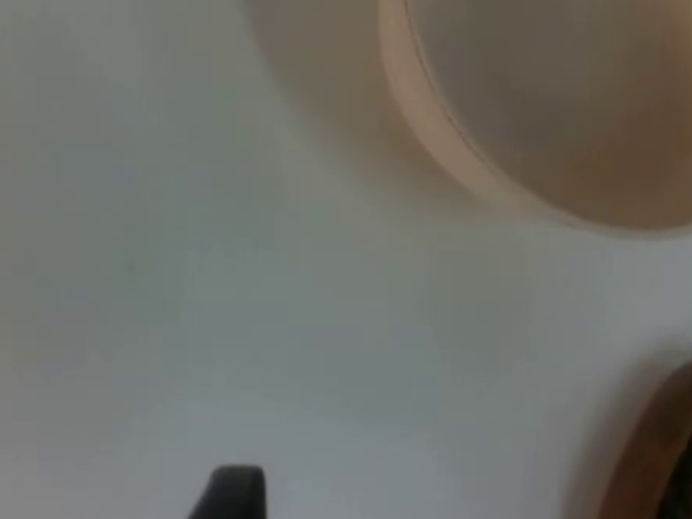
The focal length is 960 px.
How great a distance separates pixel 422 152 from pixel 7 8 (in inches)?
5.53

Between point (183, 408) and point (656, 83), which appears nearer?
point (183, 408)

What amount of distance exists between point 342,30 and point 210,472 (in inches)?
5.93

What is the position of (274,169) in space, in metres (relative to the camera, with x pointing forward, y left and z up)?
(0.308, 0.023, 0.029)

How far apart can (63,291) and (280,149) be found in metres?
0.083

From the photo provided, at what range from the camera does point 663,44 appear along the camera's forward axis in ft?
1.107

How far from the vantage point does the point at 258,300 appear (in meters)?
0.303

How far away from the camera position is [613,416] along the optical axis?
350 mm

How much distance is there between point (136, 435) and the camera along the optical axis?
11.19 inches

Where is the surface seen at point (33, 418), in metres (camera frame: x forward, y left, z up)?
(0.273, 0.090, -0.046)

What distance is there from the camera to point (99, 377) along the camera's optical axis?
0.281 metres

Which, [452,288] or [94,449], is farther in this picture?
[452,288]

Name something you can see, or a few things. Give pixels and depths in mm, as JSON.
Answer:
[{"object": "pale peach bowl", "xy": [584, 49], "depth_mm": 343}]

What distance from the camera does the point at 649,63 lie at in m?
0.340

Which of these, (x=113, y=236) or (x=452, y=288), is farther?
(x=452, y=288)

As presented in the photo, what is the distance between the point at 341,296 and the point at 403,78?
0.075 metres

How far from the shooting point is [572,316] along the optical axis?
1.139 ft

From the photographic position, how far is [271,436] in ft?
0.986
